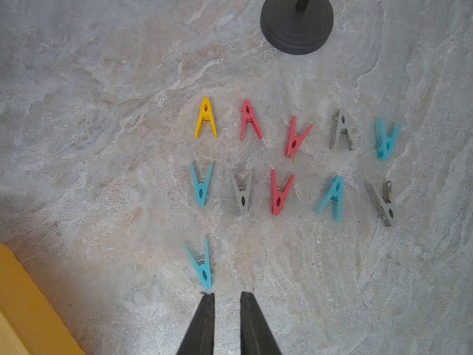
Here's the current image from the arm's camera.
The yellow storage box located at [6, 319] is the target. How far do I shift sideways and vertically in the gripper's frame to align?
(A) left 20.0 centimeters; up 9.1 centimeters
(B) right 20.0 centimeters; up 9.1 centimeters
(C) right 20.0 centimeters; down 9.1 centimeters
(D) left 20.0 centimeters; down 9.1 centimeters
(D) left 20.0 centimeters; down 9.1 centimeters
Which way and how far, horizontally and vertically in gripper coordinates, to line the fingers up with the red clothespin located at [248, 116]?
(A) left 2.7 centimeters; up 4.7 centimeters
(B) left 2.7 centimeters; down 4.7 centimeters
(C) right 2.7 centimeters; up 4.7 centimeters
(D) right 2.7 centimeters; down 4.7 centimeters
(C) right 2.7 centimeters; up 4.7 centimeters
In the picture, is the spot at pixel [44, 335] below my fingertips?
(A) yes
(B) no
(A) yes
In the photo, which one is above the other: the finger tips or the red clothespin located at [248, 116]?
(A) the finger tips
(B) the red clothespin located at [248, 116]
(B) the red clothespin located at [248, 116]
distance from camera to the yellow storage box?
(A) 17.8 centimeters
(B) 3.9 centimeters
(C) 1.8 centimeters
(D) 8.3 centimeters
(A) 17.8 centimeters
